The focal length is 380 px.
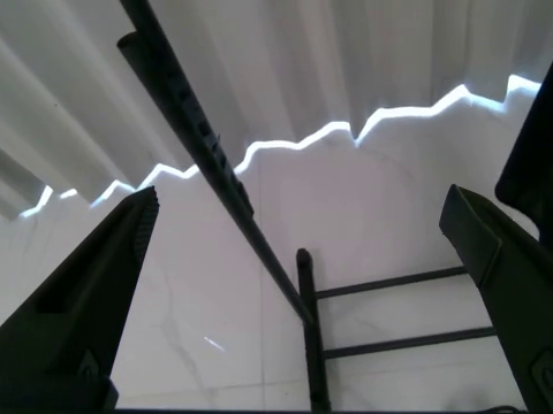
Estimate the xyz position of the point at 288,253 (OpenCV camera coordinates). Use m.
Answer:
(0.030, 0.124, 0.996)

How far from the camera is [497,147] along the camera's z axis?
100.4 centimetres

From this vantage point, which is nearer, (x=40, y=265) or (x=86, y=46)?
(x=86, y=46)

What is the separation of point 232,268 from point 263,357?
25.2 centimetres

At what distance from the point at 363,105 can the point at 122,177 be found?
783 mm

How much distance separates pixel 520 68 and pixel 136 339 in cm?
123.9

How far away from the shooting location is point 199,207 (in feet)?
3.77

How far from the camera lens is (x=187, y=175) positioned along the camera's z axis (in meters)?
1.23

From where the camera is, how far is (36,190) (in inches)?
52.68

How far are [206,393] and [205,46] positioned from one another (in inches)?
32.08

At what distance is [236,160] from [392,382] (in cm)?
74.4

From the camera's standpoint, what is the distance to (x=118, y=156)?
1150 millimetres

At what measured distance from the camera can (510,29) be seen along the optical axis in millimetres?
901

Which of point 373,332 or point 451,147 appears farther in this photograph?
point 451,147

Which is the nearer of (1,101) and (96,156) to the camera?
(1,101)

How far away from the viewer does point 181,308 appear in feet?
3.23

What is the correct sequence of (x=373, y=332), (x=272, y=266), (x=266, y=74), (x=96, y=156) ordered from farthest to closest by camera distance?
(x=96, y=156), (x=266, y=74), (x=373, y=332), (x=272, y=266)

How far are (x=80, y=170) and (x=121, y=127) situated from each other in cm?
25.5

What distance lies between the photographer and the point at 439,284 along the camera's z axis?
0.85 meters

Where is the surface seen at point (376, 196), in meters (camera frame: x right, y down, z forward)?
(0.267, -0.029, 1.022)

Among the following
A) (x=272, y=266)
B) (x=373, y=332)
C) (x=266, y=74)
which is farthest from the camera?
(x=266, y=74)

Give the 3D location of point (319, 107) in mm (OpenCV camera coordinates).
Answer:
(121, -284, 1074)

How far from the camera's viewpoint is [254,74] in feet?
3.19
